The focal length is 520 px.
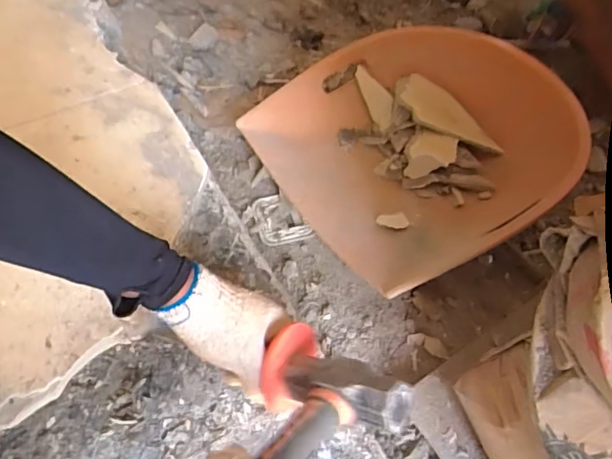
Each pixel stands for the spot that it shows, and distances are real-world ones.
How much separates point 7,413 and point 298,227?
1.305 ft

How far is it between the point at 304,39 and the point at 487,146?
437mm

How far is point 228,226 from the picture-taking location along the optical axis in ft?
2.040

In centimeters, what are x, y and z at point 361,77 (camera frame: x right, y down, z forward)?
(9.2, -25.0, 85.4)

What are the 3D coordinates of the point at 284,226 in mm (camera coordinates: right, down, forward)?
(-30, -4, 717)

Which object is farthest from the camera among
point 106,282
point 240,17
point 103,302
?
point 240,17

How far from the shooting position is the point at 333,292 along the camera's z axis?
2.192ft

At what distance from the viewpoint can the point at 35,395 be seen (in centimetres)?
49.4

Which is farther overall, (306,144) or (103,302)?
(306,144)

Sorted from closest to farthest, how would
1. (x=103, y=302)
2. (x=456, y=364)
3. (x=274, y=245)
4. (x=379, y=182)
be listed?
(x=103, y=302) → (x=456, y=364) → (x=274, y=245) → (x=379, y=182)

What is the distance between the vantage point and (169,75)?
3.018ft

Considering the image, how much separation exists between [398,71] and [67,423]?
68.9cm

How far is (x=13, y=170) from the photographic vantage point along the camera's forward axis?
0.325 m

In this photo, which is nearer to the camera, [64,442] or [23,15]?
[64,442]

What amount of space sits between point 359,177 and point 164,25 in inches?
21.00

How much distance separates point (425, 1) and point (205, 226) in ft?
2.756

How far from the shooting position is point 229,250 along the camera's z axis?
597 millimetres

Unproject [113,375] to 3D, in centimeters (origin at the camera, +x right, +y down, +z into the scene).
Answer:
(-19.1, 14.5, 51.5)

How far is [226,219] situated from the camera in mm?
628

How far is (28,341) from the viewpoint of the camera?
0.523 meters

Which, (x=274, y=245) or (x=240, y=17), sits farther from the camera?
(x=240, y=17)

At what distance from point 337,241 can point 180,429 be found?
0.984 ft

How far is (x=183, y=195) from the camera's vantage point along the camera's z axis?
63.7cm
